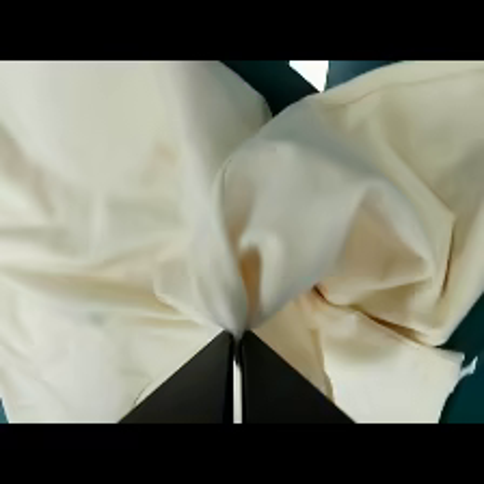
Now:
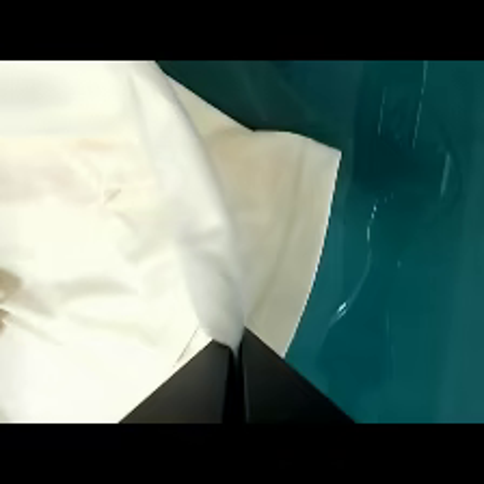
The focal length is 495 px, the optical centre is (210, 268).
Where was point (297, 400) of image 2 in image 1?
on the gripper
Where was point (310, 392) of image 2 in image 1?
on the gripper
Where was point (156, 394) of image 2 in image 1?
on the gripper
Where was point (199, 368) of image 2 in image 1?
on the gripper
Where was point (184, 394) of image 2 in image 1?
on the gripper
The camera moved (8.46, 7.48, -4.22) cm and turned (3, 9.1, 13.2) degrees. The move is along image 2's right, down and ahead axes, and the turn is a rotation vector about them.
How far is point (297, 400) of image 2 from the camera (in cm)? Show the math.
Match in image 1: it moves with the camera, so can't triangulate
Depth by eye ≈ 11.3 cm
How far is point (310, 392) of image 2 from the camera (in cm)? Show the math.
Match in image 1: it moves with the camera, so can't triangulate
Depth by eye ≈ 11.8 cm
